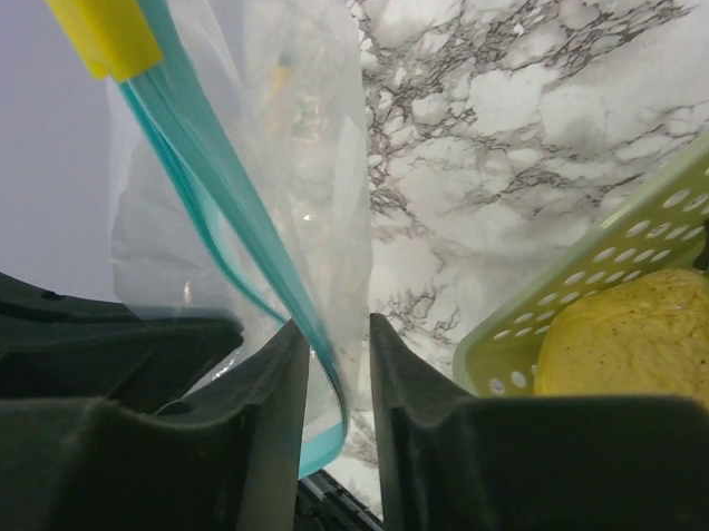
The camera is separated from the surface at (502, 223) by 282 millimetres.
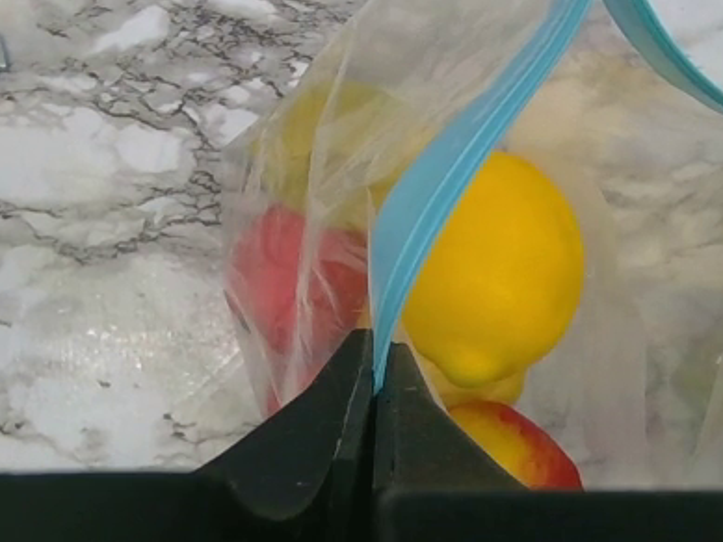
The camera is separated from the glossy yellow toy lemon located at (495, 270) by 224 millimetres.
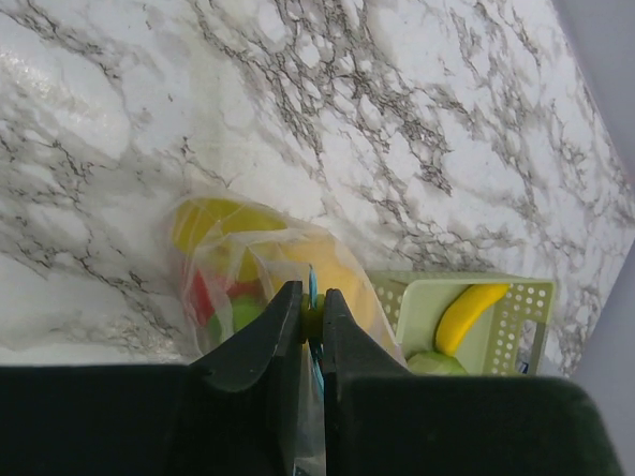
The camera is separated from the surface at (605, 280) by 834 millimetres.
